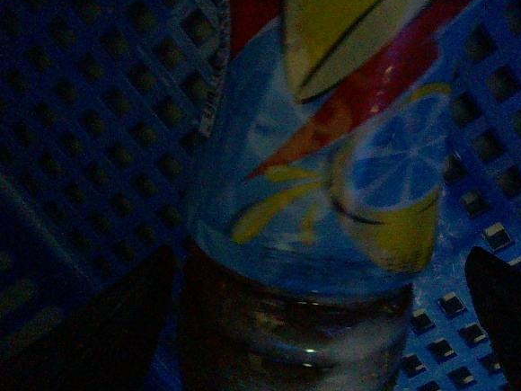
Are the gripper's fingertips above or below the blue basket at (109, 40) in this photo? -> below
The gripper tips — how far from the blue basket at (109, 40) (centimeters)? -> roughly 10.8 cm
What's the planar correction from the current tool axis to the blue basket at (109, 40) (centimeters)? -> left: 7.4 cm; up: 4.9 cm
